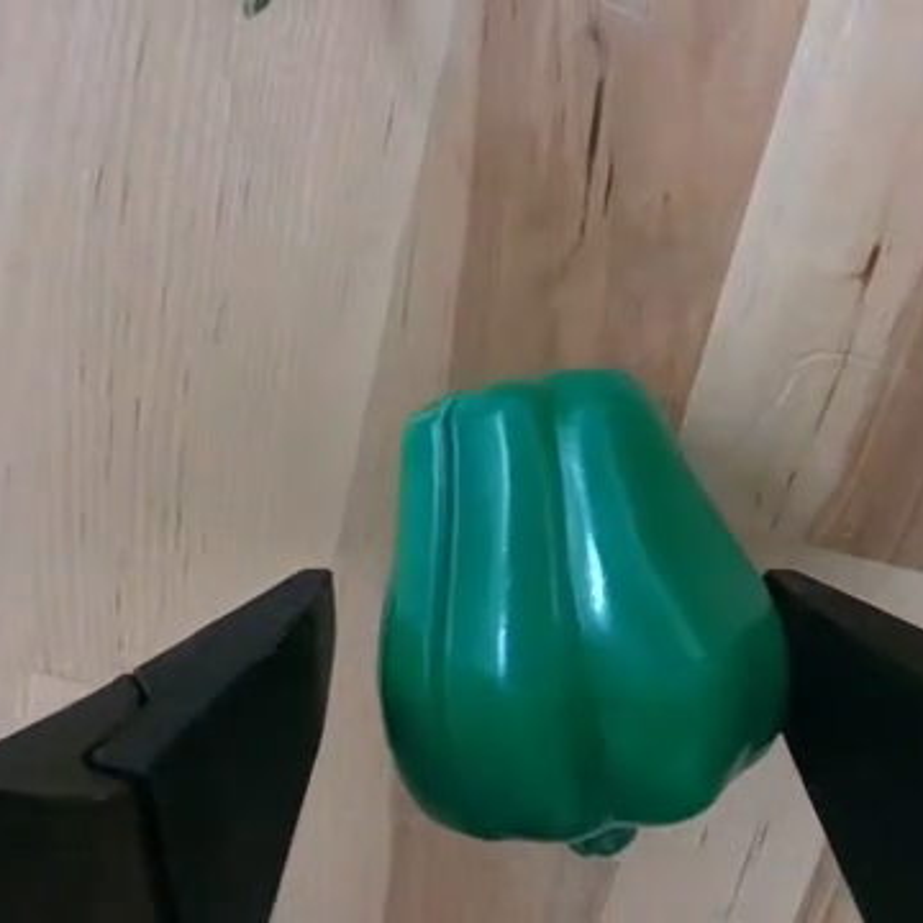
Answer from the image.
Compute the distance between the fingertips and the green toy pepper at (573, 629). In cm, please. Leave out the unit.
2.7
